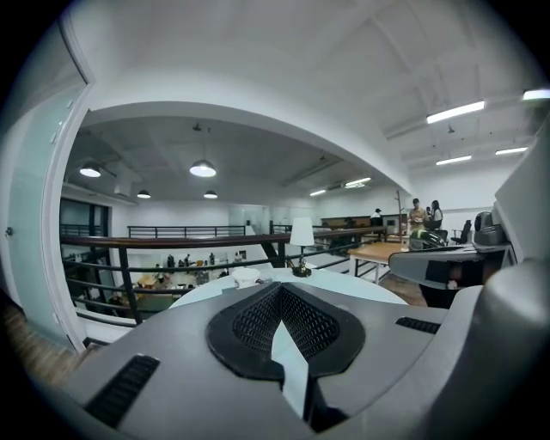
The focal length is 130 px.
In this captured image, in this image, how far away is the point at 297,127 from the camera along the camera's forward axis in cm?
123.5

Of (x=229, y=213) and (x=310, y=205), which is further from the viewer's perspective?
(x=310, y=205)

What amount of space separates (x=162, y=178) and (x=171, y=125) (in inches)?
131.16

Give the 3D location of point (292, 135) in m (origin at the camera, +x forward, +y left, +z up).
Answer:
(1.368, -0.167, 0.988)

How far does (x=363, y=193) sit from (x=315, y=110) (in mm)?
5351

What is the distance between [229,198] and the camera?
5.423 m

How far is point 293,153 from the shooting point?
382.7 centimetres

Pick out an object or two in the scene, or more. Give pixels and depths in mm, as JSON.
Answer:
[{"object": "small table lamp", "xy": [301, 234], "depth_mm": 781}, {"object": "white cup", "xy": [244, 278], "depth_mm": 422}]

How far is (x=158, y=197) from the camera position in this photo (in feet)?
13.907

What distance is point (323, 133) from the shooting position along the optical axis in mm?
1418

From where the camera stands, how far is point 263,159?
4.130 meters

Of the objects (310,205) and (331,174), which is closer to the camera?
(331,174)

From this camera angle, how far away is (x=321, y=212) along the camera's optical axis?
23.551 ft

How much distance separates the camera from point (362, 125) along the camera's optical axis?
6.725 ft

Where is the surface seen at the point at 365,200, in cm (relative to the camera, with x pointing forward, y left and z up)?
(537.3, -405.1, 88.2)

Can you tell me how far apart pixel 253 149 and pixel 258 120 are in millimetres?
2668

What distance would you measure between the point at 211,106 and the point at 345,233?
2000 millimetres

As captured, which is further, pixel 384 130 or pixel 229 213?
pixel 229 213
